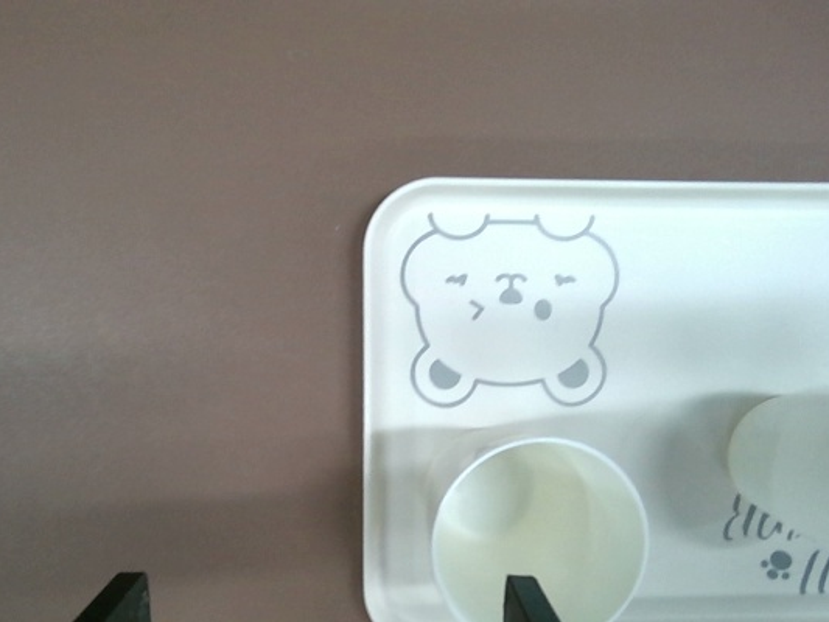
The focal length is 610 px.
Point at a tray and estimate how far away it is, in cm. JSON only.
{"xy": [678, 304], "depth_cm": 28.7}
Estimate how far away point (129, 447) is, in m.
0.28
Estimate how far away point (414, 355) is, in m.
0.28
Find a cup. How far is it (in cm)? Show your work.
Pixel: (543, 509)
Endpoints: (433, 540), (647, 540)
Apparent size = 647 - 433 = 214 px
Actual size ≈ 9.5 cm
Distance from the camera = focal length × actual size / apparent size = 610 × 9.5 / 214 = 27.1 cm
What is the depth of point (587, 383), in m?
0.29
